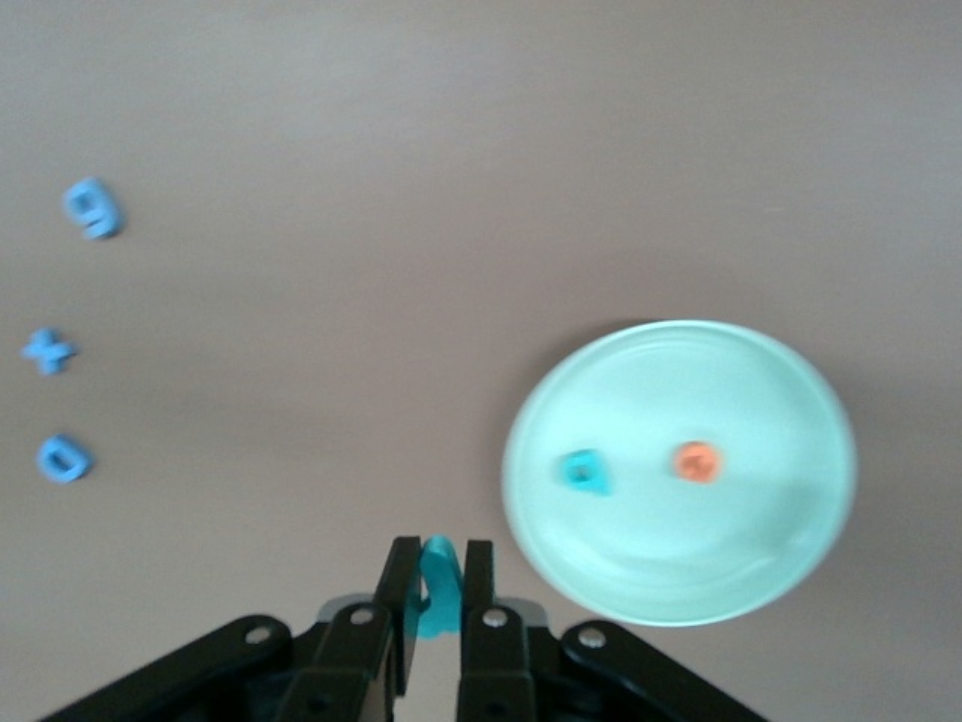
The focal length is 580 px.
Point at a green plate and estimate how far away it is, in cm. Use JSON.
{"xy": [656, 530], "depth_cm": 37.6}
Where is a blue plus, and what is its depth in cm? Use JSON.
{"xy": [51, 352], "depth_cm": 39.0}
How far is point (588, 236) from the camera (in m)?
0.339
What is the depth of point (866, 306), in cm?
33.0
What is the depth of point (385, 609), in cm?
12.1
